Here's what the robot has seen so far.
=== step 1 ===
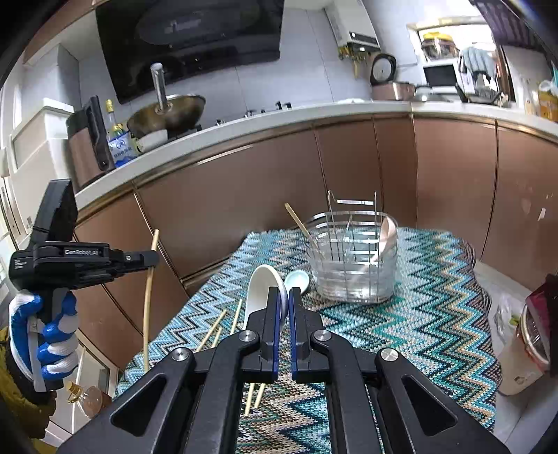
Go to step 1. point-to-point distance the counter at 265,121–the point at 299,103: 29.5 inches
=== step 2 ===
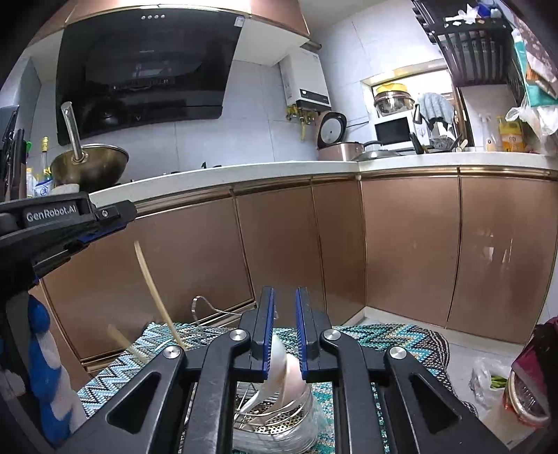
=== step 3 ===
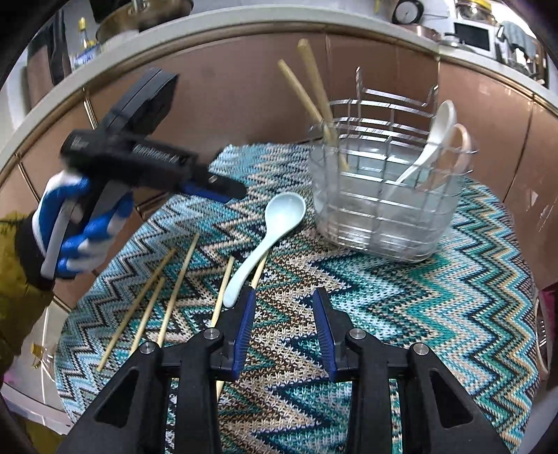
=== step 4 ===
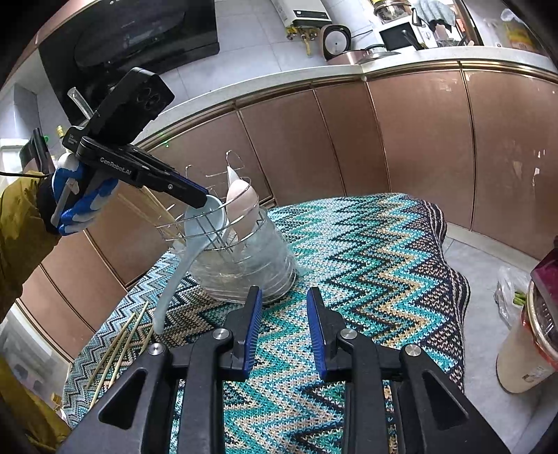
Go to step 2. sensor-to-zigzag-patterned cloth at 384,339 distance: 11.8 inches
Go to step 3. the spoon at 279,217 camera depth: 10.2 inches
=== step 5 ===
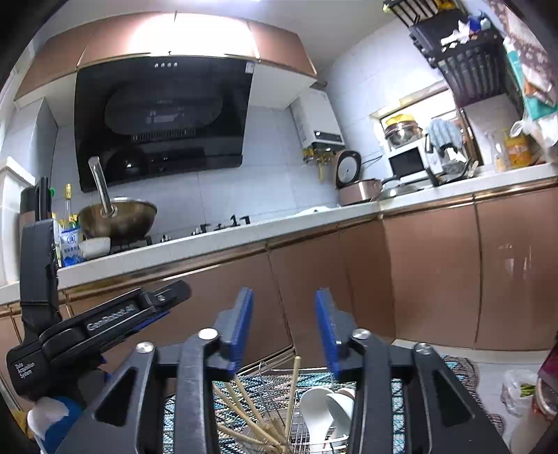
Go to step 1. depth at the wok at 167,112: 21.3 inches
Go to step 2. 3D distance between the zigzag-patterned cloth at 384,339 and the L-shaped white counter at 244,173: 19.7 inches
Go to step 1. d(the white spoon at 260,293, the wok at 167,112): 27.4 inches
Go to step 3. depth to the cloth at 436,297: 6.7 inches
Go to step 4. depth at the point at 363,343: 2.9 inches
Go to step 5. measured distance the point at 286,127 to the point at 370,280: 46.2 inches
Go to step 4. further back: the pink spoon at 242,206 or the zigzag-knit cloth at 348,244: the zigzag-knit cloth
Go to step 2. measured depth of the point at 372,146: 37.6 inches
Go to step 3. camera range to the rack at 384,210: 6.9 inches
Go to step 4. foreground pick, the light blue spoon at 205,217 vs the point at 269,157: the light blue spoon at 205,217
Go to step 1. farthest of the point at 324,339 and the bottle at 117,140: the bottle at 117,140
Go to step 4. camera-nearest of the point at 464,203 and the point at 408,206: the point at 408,206
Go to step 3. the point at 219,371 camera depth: 2.6 inches
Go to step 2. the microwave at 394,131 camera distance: 44.3 inches
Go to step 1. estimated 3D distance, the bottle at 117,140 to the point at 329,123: 31.9 inches
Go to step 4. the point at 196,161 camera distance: 21.2 inches
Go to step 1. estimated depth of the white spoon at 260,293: 6.3 inches
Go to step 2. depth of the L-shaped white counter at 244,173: 21.7 inches
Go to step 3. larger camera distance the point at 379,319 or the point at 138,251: the point at 138,251
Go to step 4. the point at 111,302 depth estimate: 20.2 inches
